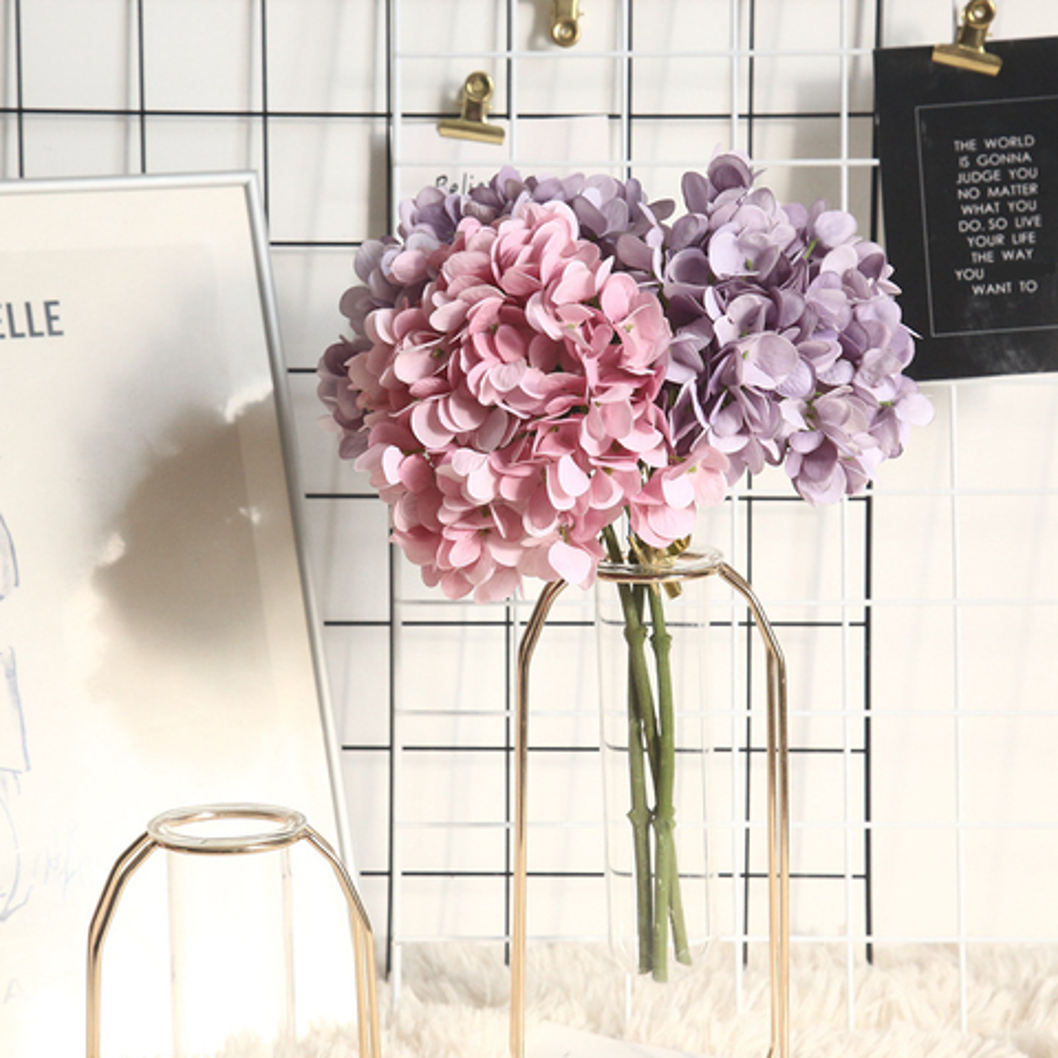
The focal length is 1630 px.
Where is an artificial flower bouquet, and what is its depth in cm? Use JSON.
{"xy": [611, 371], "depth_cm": 58.6}
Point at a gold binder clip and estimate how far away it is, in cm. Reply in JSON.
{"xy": [472, 113], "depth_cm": 78.6}
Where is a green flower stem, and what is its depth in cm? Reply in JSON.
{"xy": [662, 779], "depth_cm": 63.9}
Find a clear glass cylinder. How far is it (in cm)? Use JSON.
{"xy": [657, 759], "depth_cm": 64.0}
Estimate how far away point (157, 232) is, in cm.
75.4
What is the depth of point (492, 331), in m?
0.587
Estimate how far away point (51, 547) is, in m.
0.741
